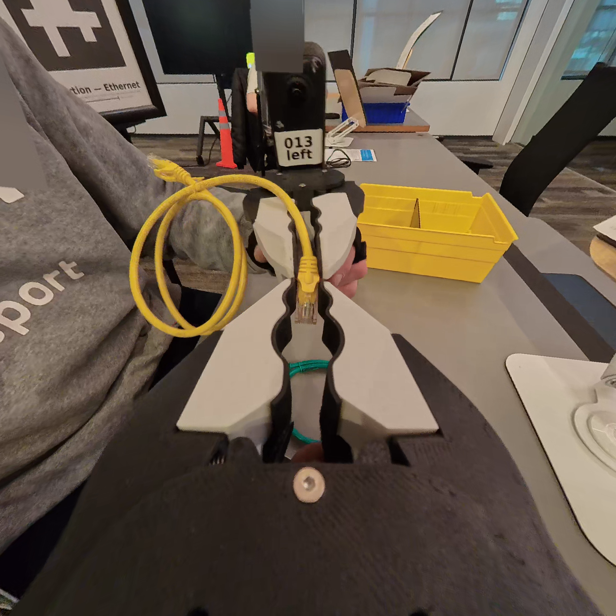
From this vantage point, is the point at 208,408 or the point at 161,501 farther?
the point at 208,408

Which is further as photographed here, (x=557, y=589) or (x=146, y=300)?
(x=146, y=300)

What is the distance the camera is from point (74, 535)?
1.81 inches

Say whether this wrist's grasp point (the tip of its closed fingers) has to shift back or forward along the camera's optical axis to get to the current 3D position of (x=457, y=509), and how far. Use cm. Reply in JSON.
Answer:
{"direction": "back", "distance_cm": 10.6}

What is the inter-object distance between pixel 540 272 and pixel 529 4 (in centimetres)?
532.7

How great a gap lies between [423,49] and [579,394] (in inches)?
207.76

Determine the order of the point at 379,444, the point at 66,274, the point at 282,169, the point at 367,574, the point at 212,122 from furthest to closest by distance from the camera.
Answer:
the point at 212,122, the point at 66,274, the point at 282,169, the point at 379,444, the point at 367,574

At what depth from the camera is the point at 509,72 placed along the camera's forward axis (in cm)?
377.1

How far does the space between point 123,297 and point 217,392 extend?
1.076ft

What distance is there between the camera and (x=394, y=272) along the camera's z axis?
20.75 inches

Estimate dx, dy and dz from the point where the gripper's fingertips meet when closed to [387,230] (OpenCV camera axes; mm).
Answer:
(143, -124, 312)

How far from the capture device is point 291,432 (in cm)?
28.9

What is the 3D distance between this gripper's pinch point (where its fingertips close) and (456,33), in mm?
5514

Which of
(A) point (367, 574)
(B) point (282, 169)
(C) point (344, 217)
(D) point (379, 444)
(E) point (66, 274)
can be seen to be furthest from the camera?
(E) point (66, 274)

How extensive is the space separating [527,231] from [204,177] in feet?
10.556

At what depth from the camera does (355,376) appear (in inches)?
3.04

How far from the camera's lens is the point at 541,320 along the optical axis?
0.426 meters

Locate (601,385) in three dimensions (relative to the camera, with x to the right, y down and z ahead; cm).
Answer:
(37.2, 9.8, 32.8)

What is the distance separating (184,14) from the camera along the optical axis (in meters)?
2.677

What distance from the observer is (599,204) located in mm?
2390

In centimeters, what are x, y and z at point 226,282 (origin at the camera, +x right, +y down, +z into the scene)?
(-51.9, -16.5, 164.8)

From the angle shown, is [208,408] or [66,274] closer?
[208,408]

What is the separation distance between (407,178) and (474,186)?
227mm

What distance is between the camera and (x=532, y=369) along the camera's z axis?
0.355 meters

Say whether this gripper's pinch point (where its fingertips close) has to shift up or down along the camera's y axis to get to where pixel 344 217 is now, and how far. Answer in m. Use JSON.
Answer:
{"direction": "up", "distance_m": 0.044}

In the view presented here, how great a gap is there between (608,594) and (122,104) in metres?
1.009

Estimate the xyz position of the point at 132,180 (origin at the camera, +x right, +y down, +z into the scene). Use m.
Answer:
(-0.252, -0.183, 0.371)
